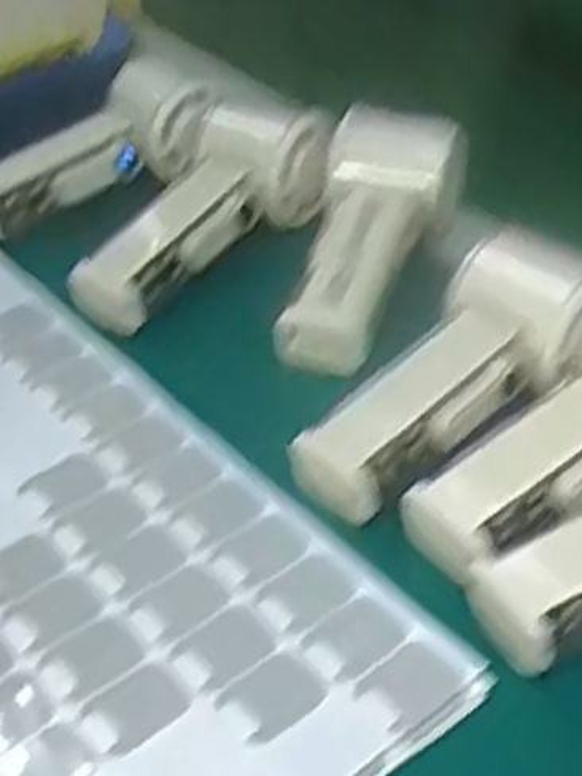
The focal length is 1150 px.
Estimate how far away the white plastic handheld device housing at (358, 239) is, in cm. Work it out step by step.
Endpoints: (413, 114), (332, 375)
Physical size ≈ 13.0 cm
Size in pixels = √((413 - 332)² + (375 - 114)²) = 273 px
Depth = focal length × physical size / size in pixels = 1150 × 13.0 / 273 = 54.8 cm
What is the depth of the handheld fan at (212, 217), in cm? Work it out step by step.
Endpoints: (311, 110), (116, 334)
Physical size ≈ 14.6 cm
Size in pixels = √((311 - 116)² + (334 - 110)²) = 297 px
Depth = focal length × physical size / size in pixels = 1150 × 14.6 / 297 = 56.5 cm
